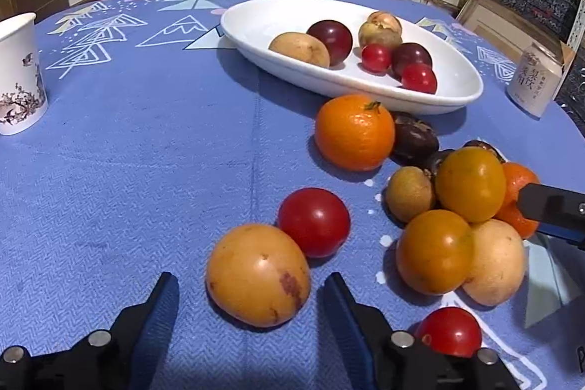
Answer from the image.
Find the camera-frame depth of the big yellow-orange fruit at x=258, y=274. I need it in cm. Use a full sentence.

In this image, the depth of the big yellow-orange fruit at x=258, y=274 is roughly 10.2 cm.

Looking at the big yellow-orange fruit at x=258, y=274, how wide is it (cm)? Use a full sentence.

The true width of the big yellow-orange fruit at x=258, y=274 is 3.8 cm.

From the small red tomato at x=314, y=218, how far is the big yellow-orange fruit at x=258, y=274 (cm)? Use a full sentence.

The actual distance between the small red tomato at x=314, y=218 and the big yellow-orange fruit at x=258, y=274 is close to 3.4 cm.

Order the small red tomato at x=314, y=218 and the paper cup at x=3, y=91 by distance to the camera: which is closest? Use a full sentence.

The small red tomato at x=314, y=218 and the paper cup at x=3, y=91 differ in depth, and the closer of them is the small red tomato.

